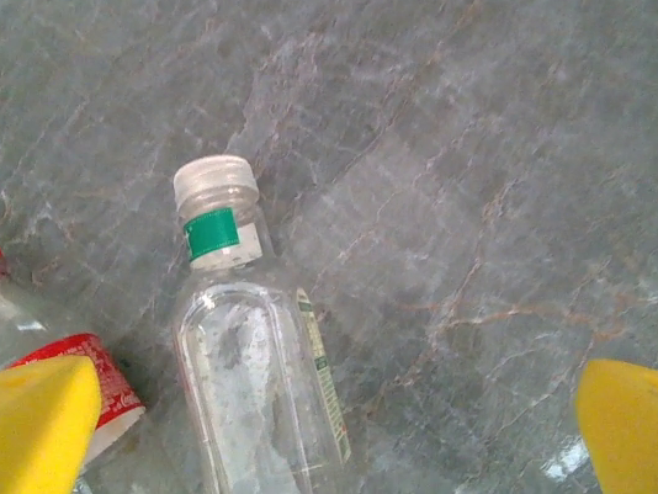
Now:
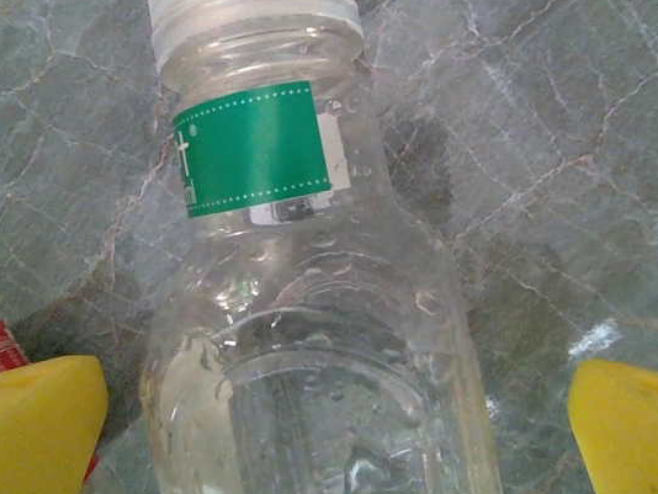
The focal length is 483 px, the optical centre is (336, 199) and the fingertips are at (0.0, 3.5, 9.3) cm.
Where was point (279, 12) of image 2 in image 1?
[221, 184]
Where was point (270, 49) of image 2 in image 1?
[218, 197]
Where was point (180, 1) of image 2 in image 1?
[185, 184]
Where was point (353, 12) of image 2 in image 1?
[251, 182]
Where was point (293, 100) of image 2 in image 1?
[226, 213]
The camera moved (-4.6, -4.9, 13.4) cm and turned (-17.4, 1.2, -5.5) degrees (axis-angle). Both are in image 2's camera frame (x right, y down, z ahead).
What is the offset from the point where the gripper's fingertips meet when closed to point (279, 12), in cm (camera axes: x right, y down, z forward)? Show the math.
Same point in image 1: (221, 184)
Lens distortion: small
With the camera's turn undone = (221, 184) rotated by (17.4, -1.2, 5.5) degrees = (212, 18)
Shift in x = 212 - 279 = -67 px
Pixels from centre = 212 - 336 = -124 px
Depth = (focal length * move right - pixels from centre * move ahead) / shift = (483 * (-4.6) - (-124) * 13.4) / (-67) = (-2221.8 - (-1661.6)) / (-67) = -560.2 / (-67) = 8.4 cm
Right of the camera = (x - centre x) * depth / focal length = (279 - 336) * 8.4 / 483 = -1.0 cm
Down from the camera = (y - centre y) * depth / focal length = (12 - 199) * 8.4 / 483 = -3.3 cm
Offset = (right, down, depth) - fingertips = (-1.0, -3.3, 8.4) - (0.0, 3.5, 9.3) = (-1.0, -6.8, -0.9) cm
Between the fingers? no
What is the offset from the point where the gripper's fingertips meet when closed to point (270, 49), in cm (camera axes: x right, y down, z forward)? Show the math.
Same point in image 1: (218, 197)
Lens distortion: small
With the camera's turn undone = (218, 197) rotated by (17.4, -1.2, 5.5) degrees = (209, 32)
Shift in x = 209 - 270 = -61 px
Pixels from centre = 209 - 336 = -127 px
Depth = (focal length * move right - pixels from centre * move ahead) / shift = (483 * (-4.6) - (-127) * 13.4) / (-61) = (-2221.8 - (-1701.8)) / (-61) = -520 / (-61) = 8.5 cm
Right of the camera = (x - centre x) * depth / focal length = (270 - 336) * 8.5 / 483 = -1.2 cm
Down from the camera = (y - centre y) * depth / focal length = (49 - 199) * 8.5 / 483 = -2.6 cm
Offset = (right, down, depth) - fingertips = (-1.2, -2.6, 8.5) - (0.0, 3.5, 9.3) = (-1.2, -6.1, -0.8) cm
Between the fingers? no
